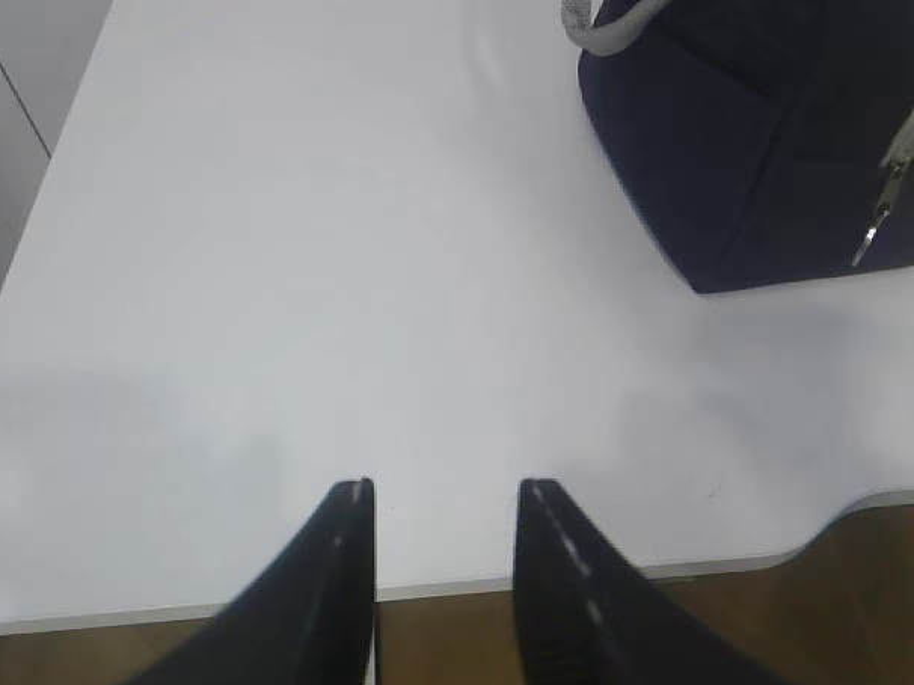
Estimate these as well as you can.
To get the zipper @ (899, 159) out of the picture by the longest sideways route, do I slide it left or right? left
If a finger tracing straight across the picture must touch the grey webbing handle @ (610, 38) before the zipper @ (899, 159), does it start from the right or left? left
If air were blown at the bag @ (754, 119) from the photo's middle outward, which way would the bag @ (754, 119) be pushed, right or left? right
To back away from the grey webbing handle @ (610, 38), should the gripper move toward the right or left side of the image? left
